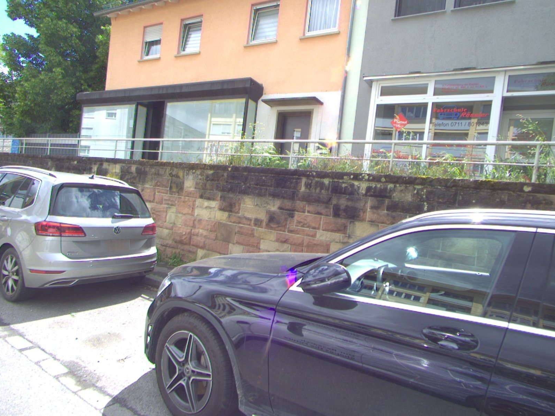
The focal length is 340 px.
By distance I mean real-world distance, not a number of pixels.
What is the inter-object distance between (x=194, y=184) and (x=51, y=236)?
251 centimetres

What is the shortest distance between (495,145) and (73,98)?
57.5 feet

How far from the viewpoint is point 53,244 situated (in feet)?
13.4

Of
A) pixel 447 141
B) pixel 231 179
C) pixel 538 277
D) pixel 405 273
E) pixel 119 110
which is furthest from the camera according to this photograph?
pixel 119 110

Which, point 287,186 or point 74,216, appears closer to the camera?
point 74,216

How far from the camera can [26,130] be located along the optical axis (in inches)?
653

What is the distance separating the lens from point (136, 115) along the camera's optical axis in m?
12.8

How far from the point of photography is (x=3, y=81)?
1785 cm

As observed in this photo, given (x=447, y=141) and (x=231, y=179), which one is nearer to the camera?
(x=447, y=141)

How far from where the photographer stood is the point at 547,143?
3456 millimetres

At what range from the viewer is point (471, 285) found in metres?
2.85

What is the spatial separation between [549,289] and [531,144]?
2.82m

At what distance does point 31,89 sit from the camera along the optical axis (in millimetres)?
14909

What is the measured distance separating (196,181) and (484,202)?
4.52m

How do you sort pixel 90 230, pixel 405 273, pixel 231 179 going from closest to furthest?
pixel 405 273
pixel 90 230
pixel 231 179

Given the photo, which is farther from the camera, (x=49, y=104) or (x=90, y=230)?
(x=49, y=104)

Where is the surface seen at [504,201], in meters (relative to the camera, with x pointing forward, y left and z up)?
(3.55, -2.45, 0.07)

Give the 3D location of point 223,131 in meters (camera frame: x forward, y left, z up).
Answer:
(10.60, 1.61, 2.24)

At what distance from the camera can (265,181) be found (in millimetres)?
5317

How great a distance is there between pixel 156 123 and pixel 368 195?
35.3 feet

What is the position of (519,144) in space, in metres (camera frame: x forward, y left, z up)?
(3.63, -2.66, 0.68)

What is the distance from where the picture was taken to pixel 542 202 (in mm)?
3343

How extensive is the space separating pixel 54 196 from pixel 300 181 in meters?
3.10
